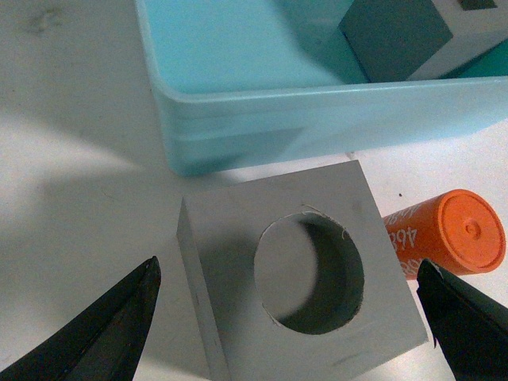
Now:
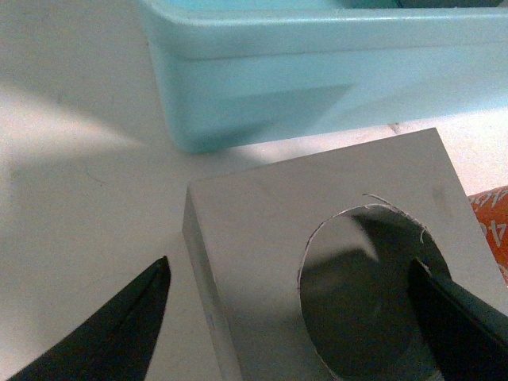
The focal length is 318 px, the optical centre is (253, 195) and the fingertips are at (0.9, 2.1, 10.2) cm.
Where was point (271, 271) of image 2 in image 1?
[235, 256]
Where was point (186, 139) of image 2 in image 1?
[181, 166]
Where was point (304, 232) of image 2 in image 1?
[259, 230]
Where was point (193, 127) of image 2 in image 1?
[187, 158]
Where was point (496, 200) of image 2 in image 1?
[412, 212]
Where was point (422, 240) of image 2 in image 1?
[343, 237]
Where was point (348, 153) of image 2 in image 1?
[293, 178]
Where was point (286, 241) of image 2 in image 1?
[246, 236]
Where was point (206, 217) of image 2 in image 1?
[193, 222]
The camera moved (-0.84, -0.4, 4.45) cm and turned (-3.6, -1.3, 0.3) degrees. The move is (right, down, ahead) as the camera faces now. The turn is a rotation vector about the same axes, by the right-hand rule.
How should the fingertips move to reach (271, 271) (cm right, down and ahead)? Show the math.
In image 1: (235, 256)
Lens distortion: small
Corrected for the turn = (235, 256) rotated by (3.6, 1.3, -0.3) degrees = (243, 236)
Parallax in y = 236 - 271 = -35 px
Pixels from centre = 236 - 195 = 41 px
Depth = (focal length * move down - pixels from centre * move ahead) / parallax = (318 * (-0.4) - 41 * 4.45) / (-35) = (-127.2 - 182.45) / (-35) = -309.65 / (-35) = 8.8 cm
Right of the camera = (x - centre x) * depth / focal length = (271 - 253) * 8.8 / 318 = 0.5 cm
Down from the camera = (y - centre y) * depth / focal length = (271 - 195) * 8.8 / 318 = 2.1 cm
Offset = (right, down, depth) - fingertips = (0.5, 2.1, 8.8) - (0.9, 2.1, 10.2) = (-0.4, 0.0, -1.4) cm
Between the fingers? yes
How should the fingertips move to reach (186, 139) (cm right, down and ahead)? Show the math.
In image 1: (181, 166)
Lens distortion: small
Corrected for the turn = (181, 166) rotated by (3.6, 1.3, -0.3) degrees = (188, 146)
Parallax in y = 146 - 139 = 7 px, too small to triangulate
Estimated depth ~ 15.2 cm
Right of the camera = (x - centre x) * depth / focal length = (186 - 253) * 15.2 / 318 = -3.2 cm
Down from the camera = (y - centre y) * depth / focal length = (139 - 195) * 15.2 / 318 = -2.7 cm
Offset = (right, down, depth) - fingertips = (-3.2, -2.7, 15.2) - (0.9, 2.1, 10.2) = (-4.1, -4.8, 5.0) cm
Between the fingers? no
